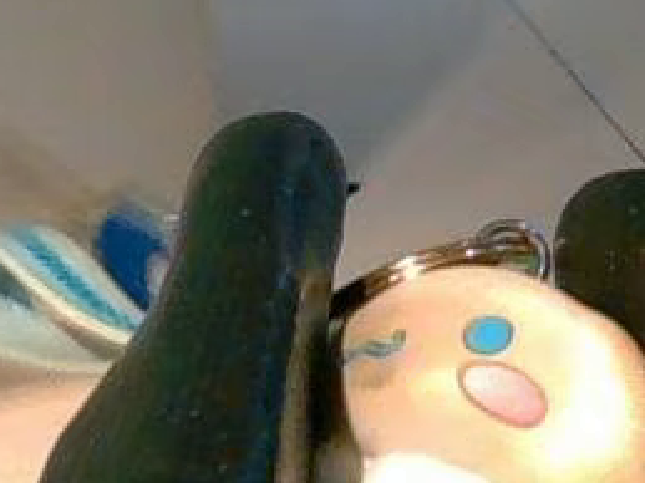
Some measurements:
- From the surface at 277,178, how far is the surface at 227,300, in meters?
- about 0.014 metres
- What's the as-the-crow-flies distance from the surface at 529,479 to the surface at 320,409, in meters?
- about 0.016 metres
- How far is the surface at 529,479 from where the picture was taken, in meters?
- about 0.074 metres
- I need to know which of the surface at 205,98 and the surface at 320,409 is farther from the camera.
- the surface at 205,98
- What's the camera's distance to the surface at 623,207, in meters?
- about 0.084 metres
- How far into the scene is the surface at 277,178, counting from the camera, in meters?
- about 0.080 metres
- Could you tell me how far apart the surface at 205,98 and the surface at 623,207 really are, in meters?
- about 0.667 metres
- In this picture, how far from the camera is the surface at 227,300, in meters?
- about 0.069 metres
